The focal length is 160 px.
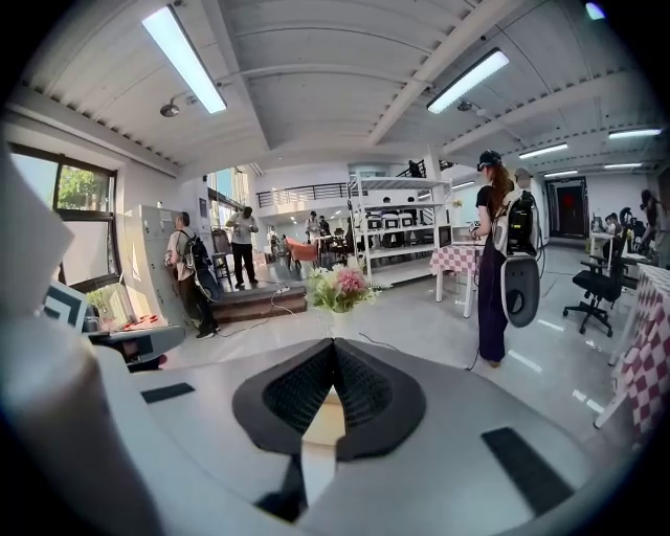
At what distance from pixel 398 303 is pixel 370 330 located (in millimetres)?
715

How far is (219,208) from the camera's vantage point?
13.788 feet

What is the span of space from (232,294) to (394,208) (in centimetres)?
330.5

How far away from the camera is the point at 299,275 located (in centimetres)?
329.0

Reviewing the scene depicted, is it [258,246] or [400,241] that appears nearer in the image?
[400,241]

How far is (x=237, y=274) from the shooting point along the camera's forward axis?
3.03 m

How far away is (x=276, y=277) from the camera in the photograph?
3.39m

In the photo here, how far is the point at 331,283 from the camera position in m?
0.35

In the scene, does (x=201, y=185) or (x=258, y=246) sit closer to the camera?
(x=201, y=185)

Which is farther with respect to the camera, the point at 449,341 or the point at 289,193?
the point at 289,193

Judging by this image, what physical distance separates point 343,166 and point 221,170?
4.23 m

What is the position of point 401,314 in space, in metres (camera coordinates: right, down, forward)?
(0.783, 0.613, 1.777)

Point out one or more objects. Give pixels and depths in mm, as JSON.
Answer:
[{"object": "flowers", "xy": [336, 286], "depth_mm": 341}]

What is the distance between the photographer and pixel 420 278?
9.217 feet

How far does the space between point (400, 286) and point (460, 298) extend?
1.00 metres

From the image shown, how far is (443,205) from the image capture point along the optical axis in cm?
273.8

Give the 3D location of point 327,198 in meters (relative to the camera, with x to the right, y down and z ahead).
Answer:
(-0.340, -2.374, 5.463)

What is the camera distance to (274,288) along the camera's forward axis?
2.68 m
